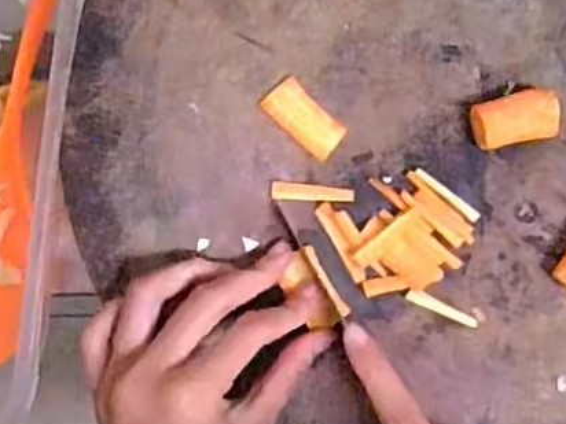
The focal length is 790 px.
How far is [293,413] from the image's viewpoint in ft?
1.159

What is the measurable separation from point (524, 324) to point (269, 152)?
14.0cm

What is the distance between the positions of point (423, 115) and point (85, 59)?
0.506 ft

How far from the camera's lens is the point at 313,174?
1.160ft

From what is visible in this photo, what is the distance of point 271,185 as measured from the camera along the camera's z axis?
35.3 cm

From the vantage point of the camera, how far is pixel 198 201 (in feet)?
1.159

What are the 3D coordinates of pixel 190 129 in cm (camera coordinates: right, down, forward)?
(-4.1, -3.7, 35.3)

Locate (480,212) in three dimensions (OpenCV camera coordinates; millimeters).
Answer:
(90, 0, 356)

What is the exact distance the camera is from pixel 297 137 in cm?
35.2

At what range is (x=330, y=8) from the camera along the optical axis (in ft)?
1.164

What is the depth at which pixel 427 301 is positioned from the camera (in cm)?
35.4

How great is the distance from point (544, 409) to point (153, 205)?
0.655 ft

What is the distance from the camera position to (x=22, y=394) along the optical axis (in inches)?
13.49

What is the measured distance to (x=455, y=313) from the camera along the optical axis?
0.356m

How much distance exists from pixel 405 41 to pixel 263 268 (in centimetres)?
12.2

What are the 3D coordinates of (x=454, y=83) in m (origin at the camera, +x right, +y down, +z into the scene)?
(0.079, -0.059, 0.356)

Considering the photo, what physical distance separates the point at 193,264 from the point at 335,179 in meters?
0.074

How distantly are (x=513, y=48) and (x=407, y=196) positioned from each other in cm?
8.5
